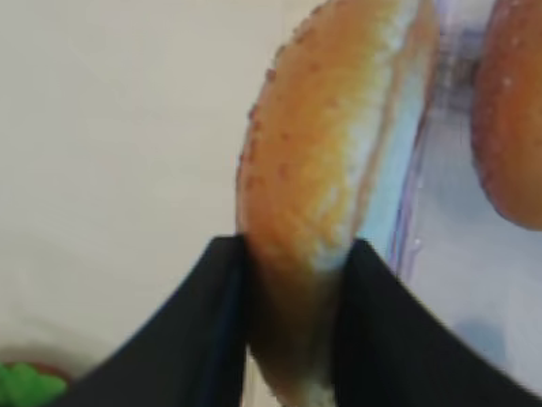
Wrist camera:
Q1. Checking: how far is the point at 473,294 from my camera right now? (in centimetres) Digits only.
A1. 27.1

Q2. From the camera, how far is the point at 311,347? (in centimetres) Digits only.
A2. 11.6

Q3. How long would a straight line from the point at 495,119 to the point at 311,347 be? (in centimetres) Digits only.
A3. 9.6

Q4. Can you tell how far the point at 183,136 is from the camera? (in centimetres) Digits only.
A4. 28.7

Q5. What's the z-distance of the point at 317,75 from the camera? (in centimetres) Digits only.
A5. 10.9

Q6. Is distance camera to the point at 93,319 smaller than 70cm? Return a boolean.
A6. true

